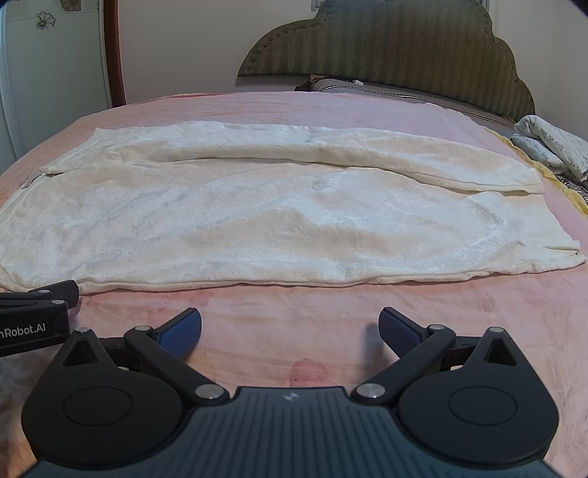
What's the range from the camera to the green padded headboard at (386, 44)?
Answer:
~43.3 inches.
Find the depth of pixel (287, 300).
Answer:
~6.6 inches.
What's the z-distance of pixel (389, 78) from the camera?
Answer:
~48.7 inches.
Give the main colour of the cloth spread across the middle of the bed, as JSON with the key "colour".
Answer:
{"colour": "cream"}
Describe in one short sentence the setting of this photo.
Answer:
A robot gripper is over a bed in a bedroom.
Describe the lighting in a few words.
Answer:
Bright, soft indoor light
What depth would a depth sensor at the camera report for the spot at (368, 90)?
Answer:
~44.4 inches.
